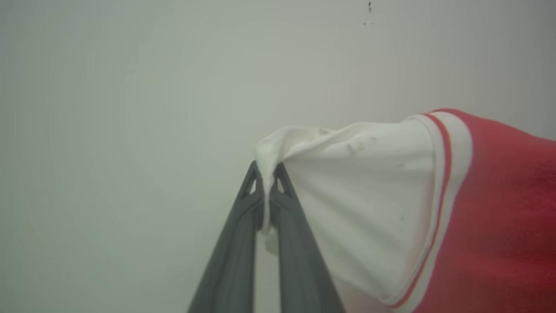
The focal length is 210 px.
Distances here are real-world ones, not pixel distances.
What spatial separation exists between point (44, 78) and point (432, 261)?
1.407 ft

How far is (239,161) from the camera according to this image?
0.254m

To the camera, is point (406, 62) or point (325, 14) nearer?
point (406, 62)

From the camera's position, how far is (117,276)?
11.13 inches

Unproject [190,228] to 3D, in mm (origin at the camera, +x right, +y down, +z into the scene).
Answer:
(-108, 99, 269)

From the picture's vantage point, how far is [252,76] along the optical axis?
0.853 feet

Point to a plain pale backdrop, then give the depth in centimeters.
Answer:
[130,109], 24.0 centimeters

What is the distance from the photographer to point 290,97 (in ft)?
0.805

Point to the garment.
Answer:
[500,209]

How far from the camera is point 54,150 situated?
0.811ft

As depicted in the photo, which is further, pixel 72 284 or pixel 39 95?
pixel 72 284

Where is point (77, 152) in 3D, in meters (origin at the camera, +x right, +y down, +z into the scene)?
(-0.239, 0.002, 0.248)

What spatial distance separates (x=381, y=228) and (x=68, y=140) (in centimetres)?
34.1

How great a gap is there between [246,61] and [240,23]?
0.087 metres

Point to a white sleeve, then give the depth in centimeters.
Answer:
(369,195), 14.0 centimeters

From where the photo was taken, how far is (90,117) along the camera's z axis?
241 millimetres

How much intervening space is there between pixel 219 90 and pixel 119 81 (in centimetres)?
11.6

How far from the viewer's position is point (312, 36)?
309mm

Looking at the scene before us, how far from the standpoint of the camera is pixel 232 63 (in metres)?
0.275

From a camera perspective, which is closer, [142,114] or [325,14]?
[142,114]
